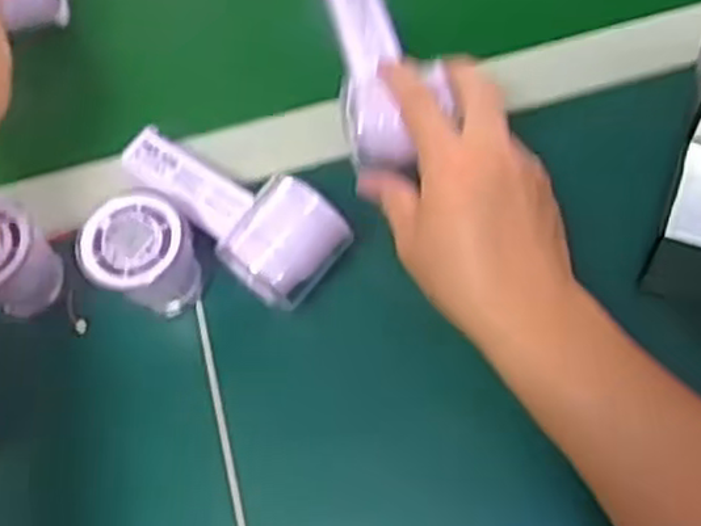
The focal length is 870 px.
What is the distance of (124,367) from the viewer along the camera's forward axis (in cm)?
52.5

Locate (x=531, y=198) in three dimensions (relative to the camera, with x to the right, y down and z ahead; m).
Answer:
(0.088, -0.031, 0.416)

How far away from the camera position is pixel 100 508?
1.688ft

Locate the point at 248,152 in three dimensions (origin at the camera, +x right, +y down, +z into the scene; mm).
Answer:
(-63, -70, 560)

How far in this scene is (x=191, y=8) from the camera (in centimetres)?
66.3

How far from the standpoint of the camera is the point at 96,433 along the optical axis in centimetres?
52.1

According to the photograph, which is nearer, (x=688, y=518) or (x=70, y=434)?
(x=688, y=518)

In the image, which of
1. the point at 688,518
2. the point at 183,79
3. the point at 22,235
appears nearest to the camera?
the point at 688,518

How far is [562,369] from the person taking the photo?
40.7cm

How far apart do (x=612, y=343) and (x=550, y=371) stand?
3.5cm

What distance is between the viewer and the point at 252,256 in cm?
48.3

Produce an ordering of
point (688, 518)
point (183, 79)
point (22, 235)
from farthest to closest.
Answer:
point (183, 79), point (22, 235), point (688, 518)

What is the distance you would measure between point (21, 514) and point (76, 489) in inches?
1.25

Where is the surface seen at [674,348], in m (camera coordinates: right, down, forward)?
(0.184, 0.049, 0.478)

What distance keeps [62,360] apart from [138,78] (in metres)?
0.235

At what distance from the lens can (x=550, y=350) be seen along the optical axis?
40.8cm

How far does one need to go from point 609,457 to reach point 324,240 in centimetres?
19.3

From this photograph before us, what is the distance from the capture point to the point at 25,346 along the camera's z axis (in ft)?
1.725

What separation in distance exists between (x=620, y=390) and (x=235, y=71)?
1.258 feet

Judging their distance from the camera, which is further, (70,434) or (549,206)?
(70,434)

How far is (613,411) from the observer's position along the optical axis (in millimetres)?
404

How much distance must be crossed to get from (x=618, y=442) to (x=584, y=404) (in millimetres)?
24

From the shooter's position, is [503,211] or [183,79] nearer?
[503,211]
